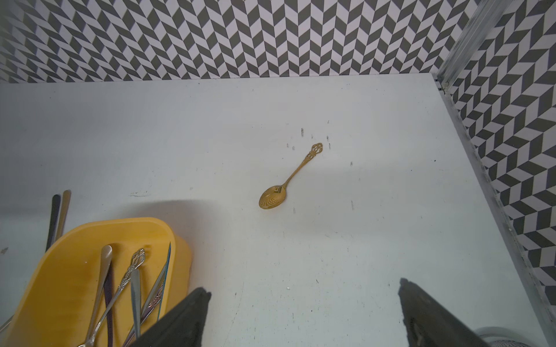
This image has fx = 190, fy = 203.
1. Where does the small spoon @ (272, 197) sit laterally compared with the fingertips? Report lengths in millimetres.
About 33 millimetres to the left, I think.
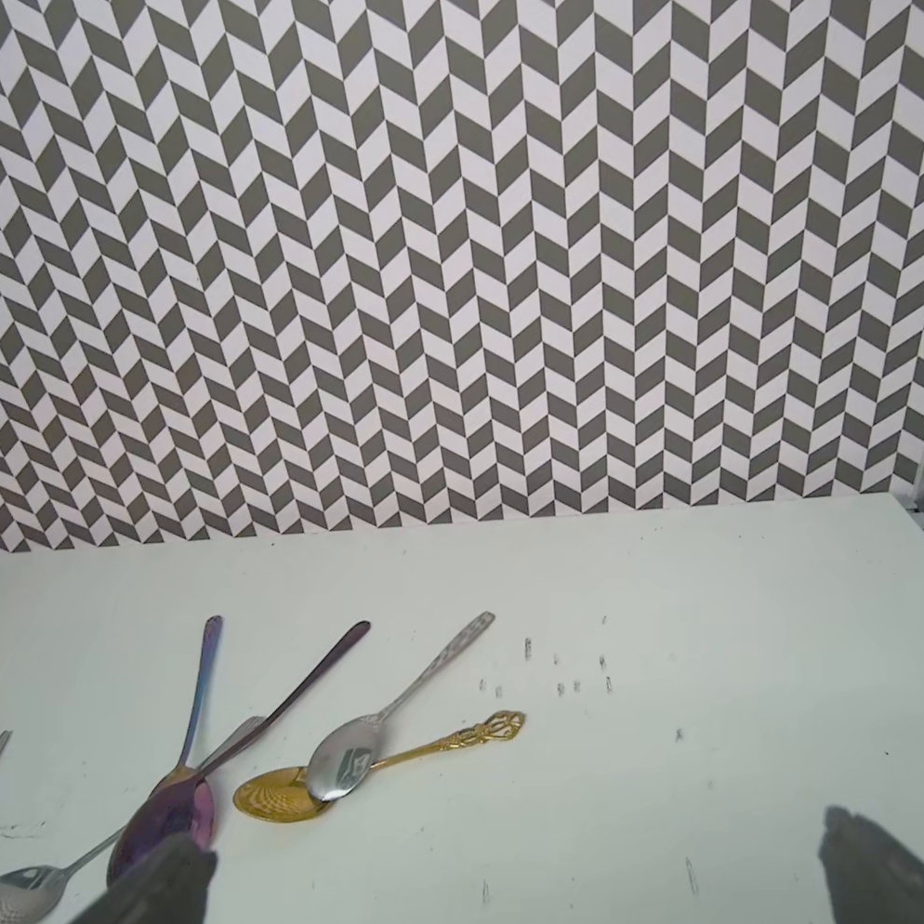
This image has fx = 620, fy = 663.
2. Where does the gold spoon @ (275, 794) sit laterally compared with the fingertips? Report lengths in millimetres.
About 114 millimetres to the left, I think.
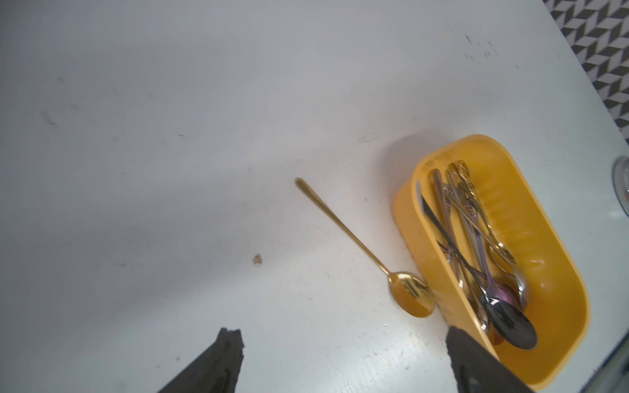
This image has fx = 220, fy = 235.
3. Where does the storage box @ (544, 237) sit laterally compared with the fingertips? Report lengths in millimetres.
About 270 millimetres to the right, I think.
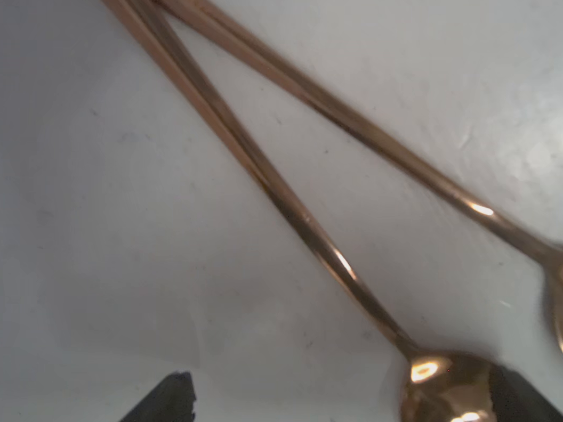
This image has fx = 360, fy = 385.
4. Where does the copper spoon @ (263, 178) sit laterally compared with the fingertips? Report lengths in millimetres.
About 14 millimetres to the left, I think.
